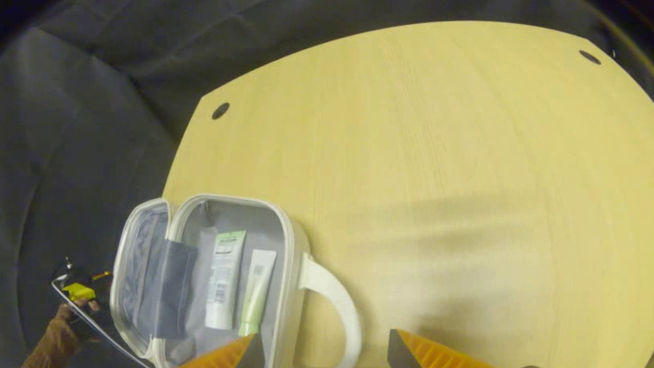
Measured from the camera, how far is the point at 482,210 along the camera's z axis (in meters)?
0.222

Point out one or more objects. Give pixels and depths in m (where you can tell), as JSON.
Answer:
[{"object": "pale green tube", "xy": [257, 302], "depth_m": 0.260}, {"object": "yellow table", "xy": [464, 173], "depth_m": 0.249}, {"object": "brown sleeve", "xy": [41, 357]}, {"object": "small white suitcase", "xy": [289, 254], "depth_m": 0.221}]

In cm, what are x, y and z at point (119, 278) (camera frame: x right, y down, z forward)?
(-37.8, 17.1, 32.3)

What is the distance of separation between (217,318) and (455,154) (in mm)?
357

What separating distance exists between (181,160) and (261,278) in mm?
443

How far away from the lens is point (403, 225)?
0.253 m

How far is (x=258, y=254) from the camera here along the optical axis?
0.300m

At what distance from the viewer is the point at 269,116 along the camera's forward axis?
457 mm

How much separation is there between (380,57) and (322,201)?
0.327 m

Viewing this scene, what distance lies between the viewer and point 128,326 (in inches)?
10.54

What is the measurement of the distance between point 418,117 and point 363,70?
172 millimetres

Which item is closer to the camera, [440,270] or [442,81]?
[440,270]

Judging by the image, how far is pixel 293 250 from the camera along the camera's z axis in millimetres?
225

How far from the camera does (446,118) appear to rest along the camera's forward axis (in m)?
0.293

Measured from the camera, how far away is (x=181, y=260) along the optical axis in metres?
0.303

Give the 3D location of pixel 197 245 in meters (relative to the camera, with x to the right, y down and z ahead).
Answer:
(-0.192, 0.095, 0.334)

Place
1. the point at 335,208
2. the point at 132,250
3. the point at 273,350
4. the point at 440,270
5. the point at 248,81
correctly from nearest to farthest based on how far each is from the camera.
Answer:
the point at 273,350 < the point at 440,270 < the point at 335,208 < the point at 132,250 < the point at 248,81

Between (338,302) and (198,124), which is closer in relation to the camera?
(338,302)
